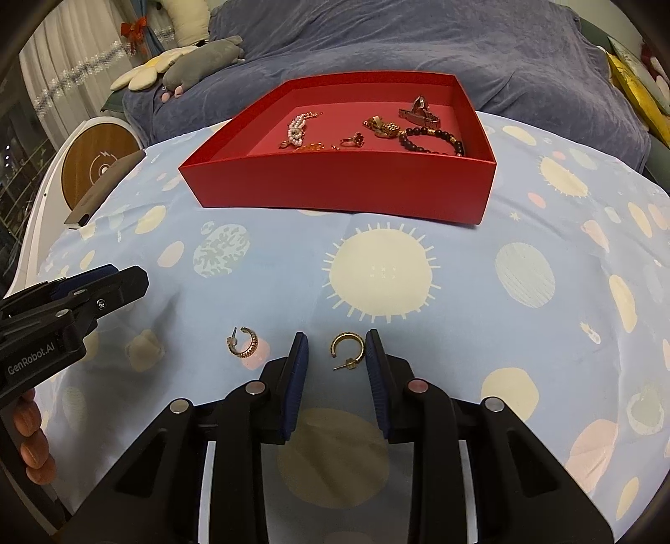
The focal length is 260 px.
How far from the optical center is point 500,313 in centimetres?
12.1

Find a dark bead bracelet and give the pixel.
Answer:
(431, 142)

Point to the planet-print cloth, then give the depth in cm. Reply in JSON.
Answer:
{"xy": [481, 272], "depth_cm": 13.7}

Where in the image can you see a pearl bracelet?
[297,129]

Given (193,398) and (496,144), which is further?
(496,144)

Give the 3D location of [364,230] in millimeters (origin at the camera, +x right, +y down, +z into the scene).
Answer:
(20, -27, 167)

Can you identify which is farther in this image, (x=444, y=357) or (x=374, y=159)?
(x=374, y=159)

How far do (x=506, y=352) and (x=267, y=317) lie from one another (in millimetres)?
134

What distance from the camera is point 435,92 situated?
0.259m

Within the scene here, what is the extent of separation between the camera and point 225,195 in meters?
0.197

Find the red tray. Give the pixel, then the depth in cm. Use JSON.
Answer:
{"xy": [335, 184], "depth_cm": 16.0}

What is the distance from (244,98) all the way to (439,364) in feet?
3.055

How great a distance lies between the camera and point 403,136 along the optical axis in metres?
0.221

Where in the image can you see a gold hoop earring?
(345,348)

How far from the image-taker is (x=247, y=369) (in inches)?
4.97

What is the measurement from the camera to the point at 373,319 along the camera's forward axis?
0.436 ft

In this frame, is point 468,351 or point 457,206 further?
point 457,206

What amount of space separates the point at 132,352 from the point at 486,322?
23.4 centimetres

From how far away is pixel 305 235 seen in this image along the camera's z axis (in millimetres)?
174

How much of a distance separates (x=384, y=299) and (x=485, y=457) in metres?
0.098

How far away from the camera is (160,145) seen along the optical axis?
401 mm

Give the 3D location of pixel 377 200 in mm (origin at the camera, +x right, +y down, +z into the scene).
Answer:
(27, -46, 162)
